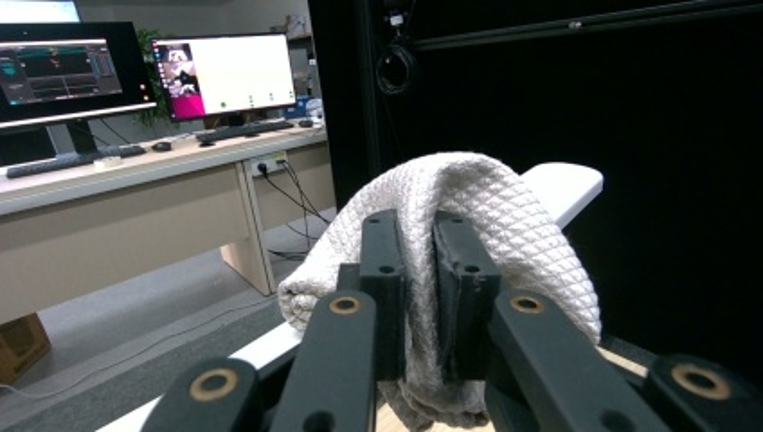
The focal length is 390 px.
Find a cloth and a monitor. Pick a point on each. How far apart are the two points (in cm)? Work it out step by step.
Cloth: at (459, 182), depth ≈ 11.1 cm
Monitor: at (224, 72), depth ≈ 181.2 cm
Offset in the image plane ≈ 100.2 cm
Depth offset = 181.2 − 11.1 = 170.1 cm
Distance = √(offset in the image plane² + depth offset²) = √(100.2² + 170.1²) = 197.4 cm
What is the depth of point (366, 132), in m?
1.58
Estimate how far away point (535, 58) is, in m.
1.09
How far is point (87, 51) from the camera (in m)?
1.53
